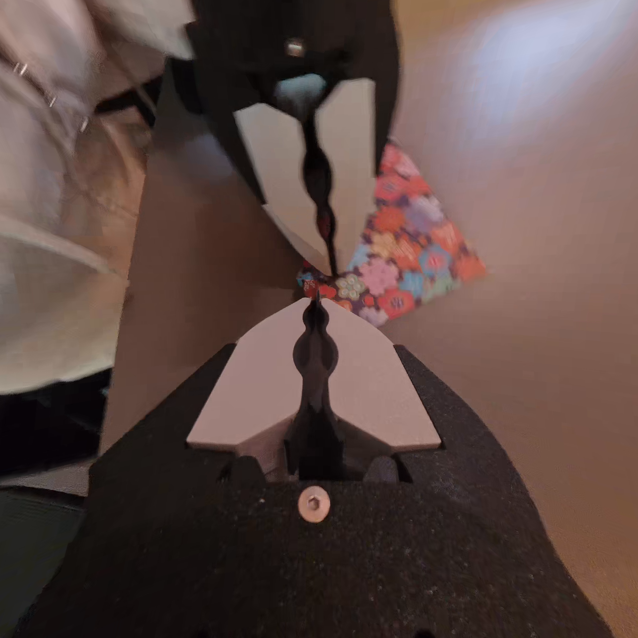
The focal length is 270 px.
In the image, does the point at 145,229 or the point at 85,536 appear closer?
the point at 85,536

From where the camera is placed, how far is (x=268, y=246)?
19.0 centimetres

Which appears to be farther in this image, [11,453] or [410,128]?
[11,453]

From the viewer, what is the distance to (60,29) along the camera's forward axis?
16.2cm

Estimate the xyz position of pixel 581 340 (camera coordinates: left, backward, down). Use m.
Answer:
(-0.132, -0.135, 0.011)

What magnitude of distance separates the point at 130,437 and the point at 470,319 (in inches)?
6.19

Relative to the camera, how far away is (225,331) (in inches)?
7.08

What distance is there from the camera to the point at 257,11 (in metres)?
0.106

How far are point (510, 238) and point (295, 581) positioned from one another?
18.4 cm

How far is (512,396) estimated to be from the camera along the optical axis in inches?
5.30

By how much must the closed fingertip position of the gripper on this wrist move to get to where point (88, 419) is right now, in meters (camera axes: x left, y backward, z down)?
(0.276, -0.178, 0.130)

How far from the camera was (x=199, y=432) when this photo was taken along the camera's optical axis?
6.6 centimetres

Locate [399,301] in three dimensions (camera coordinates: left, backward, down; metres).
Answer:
(-0.048, -0.160, -0.011)

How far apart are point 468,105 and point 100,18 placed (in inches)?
11.12

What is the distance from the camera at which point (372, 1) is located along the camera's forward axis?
10.9cm

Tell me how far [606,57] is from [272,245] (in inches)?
9.71

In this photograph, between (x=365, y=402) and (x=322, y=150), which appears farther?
(x=322, y=150)

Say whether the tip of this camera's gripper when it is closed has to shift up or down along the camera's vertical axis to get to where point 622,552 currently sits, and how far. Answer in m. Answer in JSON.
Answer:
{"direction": "down", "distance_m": 0.105}

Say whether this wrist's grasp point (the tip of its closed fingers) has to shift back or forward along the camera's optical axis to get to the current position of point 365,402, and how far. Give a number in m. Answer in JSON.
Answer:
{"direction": "back", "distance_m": 0.070}

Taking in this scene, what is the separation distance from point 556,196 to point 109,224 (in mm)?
314

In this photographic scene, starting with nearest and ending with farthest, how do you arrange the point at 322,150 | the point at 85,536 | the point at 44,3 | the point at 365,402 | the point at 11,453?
1. the point at 85,536
2. the point at 365,402
3. the point at 322,150
4. the point at 44,3
5. the point at 11,453

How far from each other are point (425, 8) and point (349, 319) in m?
0.283

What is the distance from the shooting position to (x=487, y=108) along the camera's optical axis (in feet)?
0.594

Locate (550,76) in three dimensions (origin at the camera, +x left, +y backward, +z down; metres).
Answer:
(-0.153, -0.177, -0.160)

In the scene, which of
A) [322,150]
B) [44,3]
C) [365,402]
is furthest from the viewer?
[44,3]

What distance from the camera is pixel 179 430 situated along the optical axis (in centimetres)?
6.7

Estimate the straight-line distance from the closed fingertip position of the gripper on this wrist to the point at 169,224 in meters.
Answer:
0.153
